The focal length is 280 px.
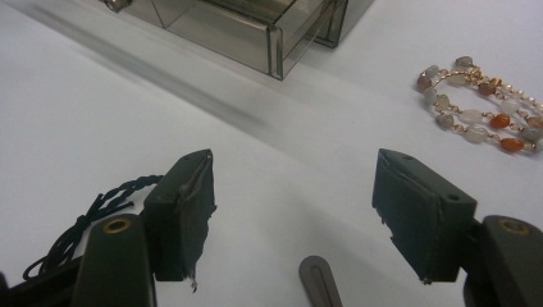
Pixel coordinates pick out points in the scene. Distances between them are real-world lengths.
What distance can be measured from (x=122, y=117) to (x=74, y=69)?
61 mm

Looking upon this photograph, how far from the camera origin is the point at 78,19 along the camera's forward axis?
0.719ft

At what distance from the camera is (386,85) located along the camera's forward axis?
0.180 metres

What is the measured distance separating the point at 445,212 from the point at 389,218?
22mm

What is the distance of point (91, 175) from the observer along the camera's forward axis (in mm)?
146

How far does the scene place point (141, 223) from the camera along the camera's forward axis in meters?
0.064

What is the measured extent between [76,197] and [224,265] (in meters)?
0.084

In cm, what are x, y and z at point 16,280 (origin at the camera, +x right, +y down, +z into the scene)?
(-10.9, 5.5, 11.9)

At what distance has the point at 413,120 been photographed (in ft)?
0.541

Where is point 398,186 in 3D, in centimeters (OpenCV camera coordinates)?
(3.7, 1.0, 8.0)

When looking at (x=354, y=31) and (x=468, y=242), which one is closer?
(x=468, y=242)

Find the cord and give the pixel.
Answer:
(96, 214)

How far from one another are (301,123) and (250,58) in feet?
0.162

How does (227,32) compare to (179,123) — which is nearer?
(227,32)

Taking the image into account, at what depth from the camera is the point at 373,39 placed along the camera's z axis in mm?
205

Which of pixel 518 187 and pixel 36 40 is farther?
pixel 36 40

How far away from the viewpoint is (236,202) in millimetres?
138

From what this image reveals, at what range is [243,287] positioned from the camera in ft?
0.388
